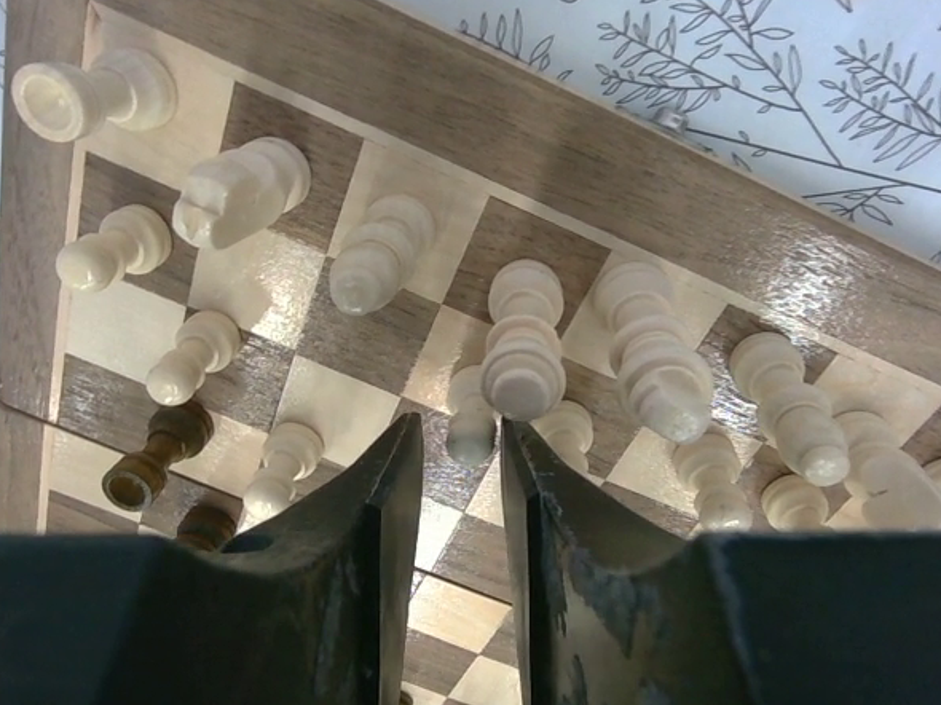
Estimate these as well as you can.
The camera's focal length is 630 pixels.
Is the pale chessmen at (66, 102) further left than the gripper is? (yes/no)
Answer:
Yes.
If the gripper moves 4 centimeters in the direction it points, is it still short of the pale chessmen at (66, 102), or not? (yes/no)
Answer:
No.
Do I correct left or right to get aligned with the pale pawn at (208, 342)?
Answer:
Left.
